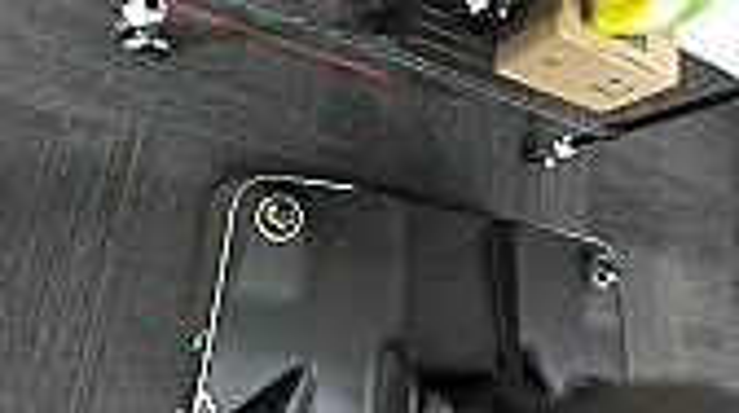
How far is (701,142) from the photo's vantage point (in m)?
1.277

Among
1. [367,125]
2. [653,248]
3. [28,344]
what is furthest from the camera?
[653,248]

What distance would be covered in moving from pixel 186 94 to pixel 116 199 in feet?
0.704

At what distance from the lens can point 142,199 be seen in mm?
641

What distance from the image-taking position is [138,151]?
0.646m

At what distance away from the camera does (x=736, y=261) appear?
1.271m

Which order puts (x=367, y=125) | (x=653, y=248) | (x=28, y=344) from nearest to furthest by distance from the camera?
(x=28, y=344), (x=367, y=125), (x=653, y=248)

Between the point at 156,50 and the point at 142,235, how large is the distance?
0.306m

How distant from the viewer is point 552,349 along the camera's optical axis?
1.893 feet

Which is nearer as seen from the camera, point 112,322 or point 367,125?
point 112,322

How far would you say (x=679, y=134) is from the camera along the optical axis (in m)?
1.234

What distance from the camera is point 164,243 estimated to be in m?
0.647

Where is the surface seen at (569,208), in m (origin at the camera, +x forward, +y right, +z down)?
(1.016, 0.531, -0.022)

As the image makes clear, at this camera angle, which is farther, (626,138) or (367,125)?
(626,138)

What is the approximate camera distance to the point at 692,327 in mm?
1151

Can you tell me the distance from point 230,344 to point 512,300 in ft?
1.299

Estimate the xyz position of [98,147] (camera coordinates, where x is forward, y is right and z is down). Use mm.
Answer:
(625, -423, -112)

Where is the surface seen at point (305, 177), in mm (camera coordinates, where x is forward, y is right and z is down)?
(752, -112, -75)

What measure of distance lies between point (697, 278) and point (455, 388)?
1.141 m

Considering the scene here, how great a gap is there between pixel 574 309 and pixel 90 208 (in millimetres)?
769

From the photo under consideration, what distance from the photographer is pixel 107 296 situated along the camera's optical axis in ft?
1.995

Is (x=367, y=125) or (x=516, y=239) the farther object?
(x=367, y=125)

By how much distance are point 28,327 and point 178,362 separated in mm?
212
